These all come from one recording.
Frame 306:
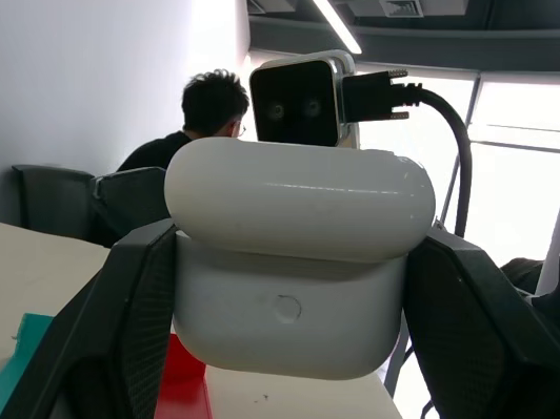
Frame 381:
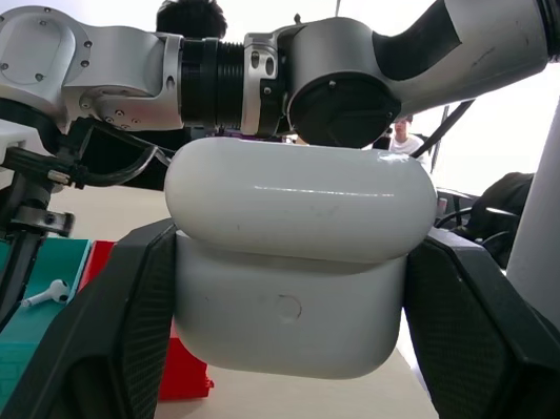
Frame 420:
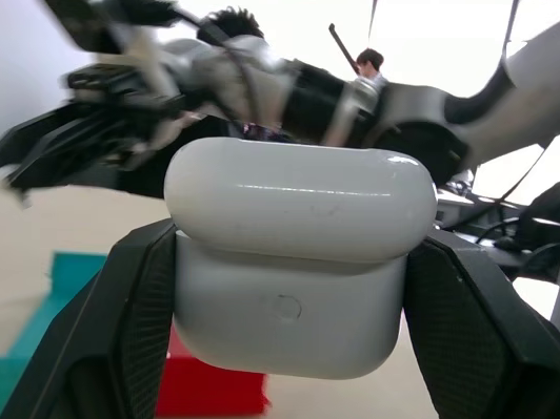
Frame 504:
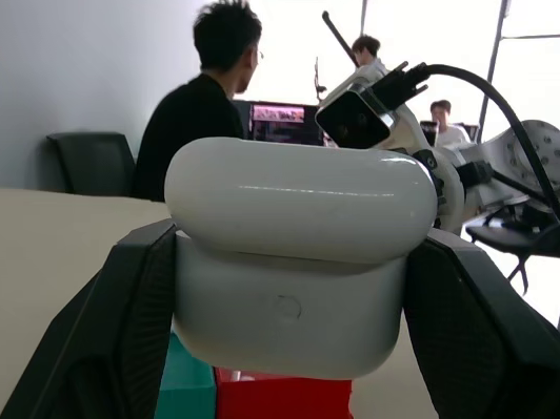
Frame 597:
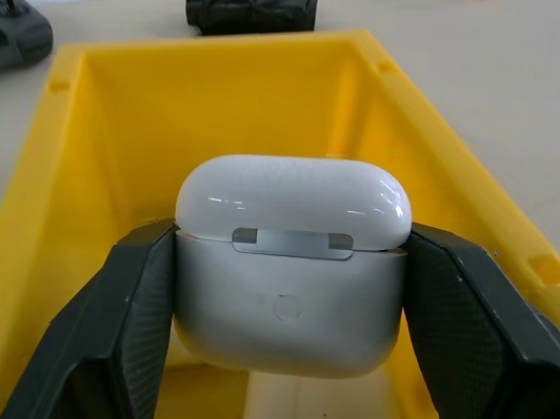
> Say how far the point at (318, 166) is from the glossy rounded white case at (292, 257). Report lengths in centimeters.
2.1
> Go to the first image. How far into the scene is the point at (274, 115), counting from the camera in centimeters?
20.0
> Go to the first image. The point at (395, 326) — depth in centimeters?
9.0
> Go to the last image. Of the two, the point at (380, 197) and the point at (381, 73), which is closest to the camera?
point at (380, 197)
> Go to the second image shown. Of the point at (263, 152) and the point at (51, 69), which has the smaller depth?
point at (263, 152)
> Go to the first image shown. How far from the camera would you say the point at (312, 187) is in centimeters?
7.7
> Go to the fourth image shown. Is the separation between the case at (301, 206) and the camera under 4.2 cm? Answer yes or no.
No.
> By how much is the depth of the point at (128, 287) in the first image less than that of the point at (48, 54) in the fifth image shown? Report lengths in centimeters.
21.9
